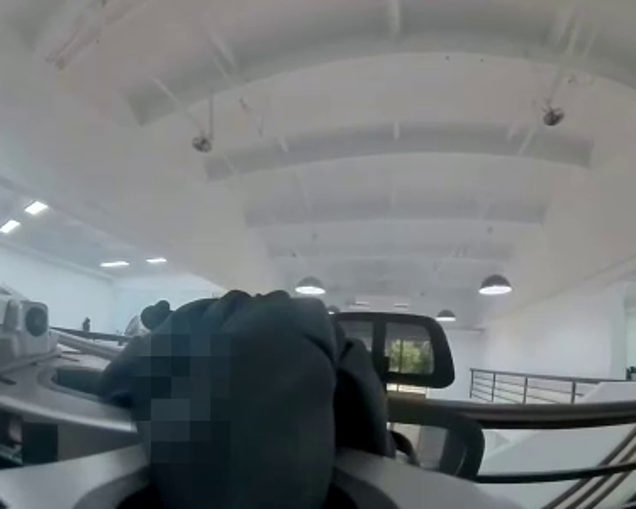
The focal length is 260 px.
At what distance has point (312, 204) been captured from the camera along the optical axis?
4.714 meters

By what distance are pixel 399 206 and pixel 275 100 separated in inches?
105.46

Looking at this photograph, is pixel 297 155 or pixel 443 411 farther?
pixel 297 155

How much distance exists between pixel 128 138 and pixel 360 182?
3.346 m

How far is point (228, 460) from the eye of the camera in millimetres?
53

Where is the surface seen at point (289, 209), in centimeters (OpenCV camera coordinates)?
(-51.8, -84.6, 485.4)

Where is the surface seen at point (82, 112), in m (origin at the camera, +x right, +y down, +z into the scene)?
(-2.413, -1.743, 1.976)

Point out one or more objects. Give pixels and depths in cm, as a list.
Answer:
- bag (248, 419): 6.0 cm

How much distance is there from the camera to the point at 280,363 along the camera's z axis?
7.2cm

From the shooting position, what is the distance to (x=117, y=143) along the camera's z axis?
2499 millimetres

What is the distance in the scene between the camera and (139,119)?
265.6 centimetres

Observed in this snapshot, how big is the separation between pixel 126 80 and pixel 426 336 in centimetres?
351.2

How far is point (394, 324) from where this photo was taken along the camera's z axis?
658 mm

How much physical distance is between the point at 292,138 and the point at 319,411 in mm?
3750

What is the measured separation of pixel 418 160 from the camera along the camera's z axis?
3.642 meters

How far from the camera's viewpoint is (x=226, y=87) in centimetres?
250.2

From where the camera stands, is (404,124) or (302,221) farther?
(302,221)

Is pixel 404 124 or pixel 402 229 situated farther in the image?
pixel 402 229
